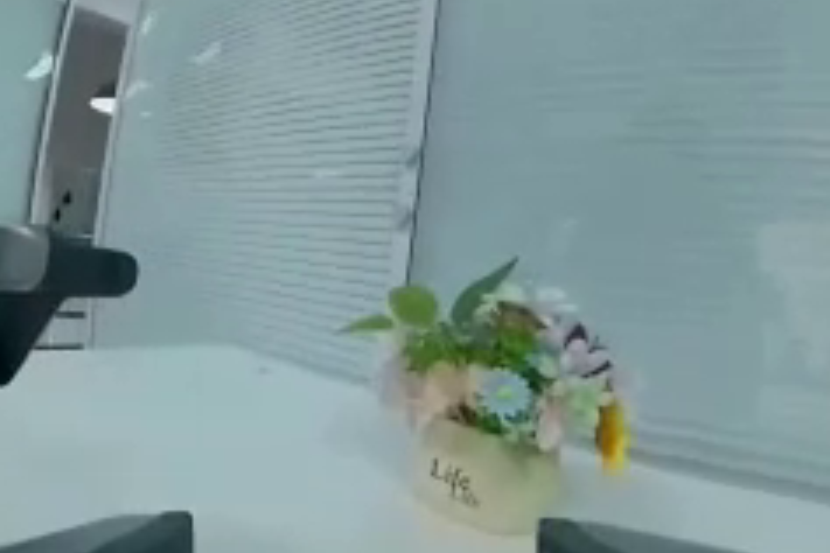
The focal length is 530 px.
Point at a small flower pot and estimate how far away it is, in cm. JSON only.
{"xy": [499, 488], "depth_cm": 37.0}
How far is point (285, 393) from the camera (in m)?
0.721
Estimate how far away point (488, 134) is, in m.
0.728
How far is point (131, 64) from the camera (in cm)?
148.8
